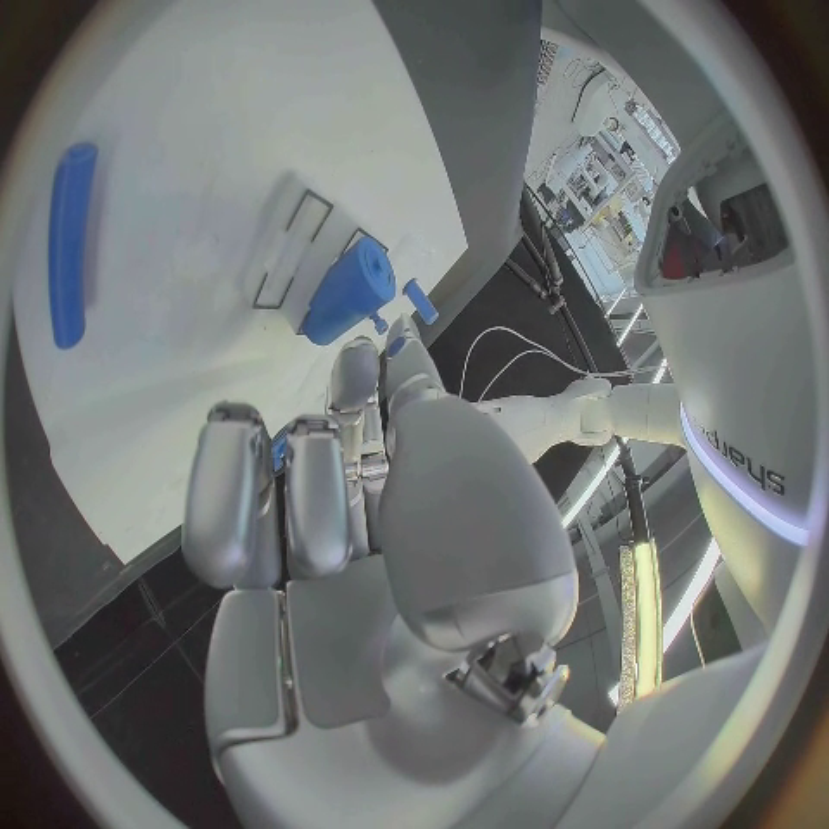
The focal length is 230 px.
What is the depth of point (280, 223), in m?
0.084
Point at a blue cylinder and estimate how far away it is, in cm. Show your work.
Location: (361, 280)
Endpoints: (324, 344), (383, 247)
Span in the image = √((383 - 324)² + (344 - 247)²) = 114 px
Physical span ≈ 6.1 cm
Depth = focal length × physical span / span in the image = 230 × 6.1 / 114 = 12.3 cm
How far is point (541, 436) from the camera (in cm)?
37.9
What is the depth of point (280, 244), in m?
0.091
